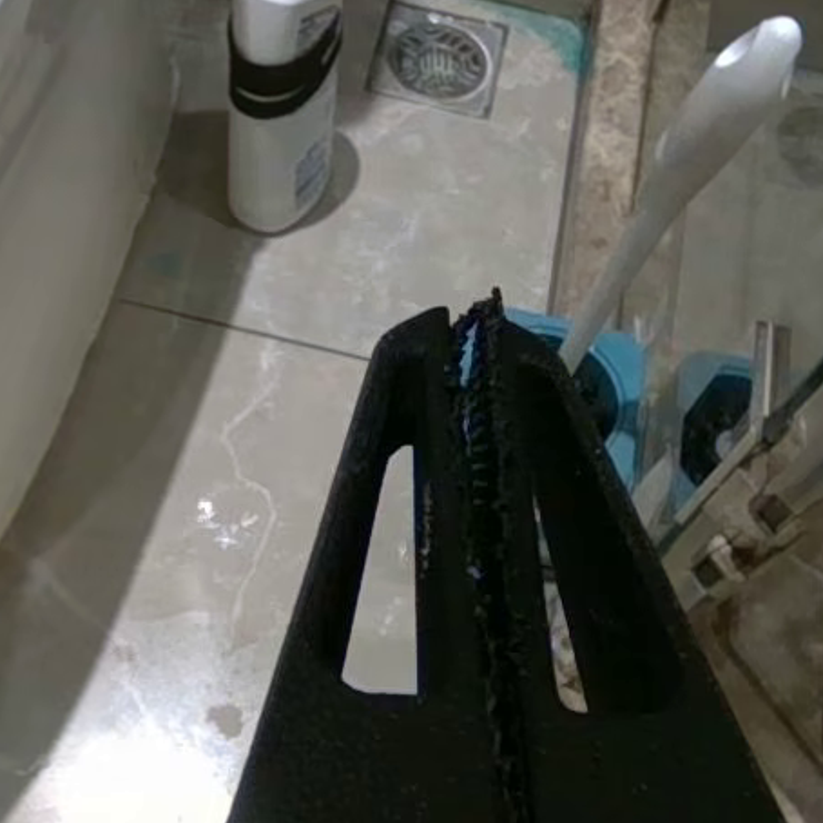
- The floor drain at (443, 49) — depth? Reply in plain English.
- From where the picture was taken, the floor drain at (443, 49) is about 96.2 centimeters away.
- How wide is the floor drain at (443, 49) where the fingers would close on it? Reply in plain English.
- The physical width of the floor drain at (443, 49) comes out to 9.7 centimeters.
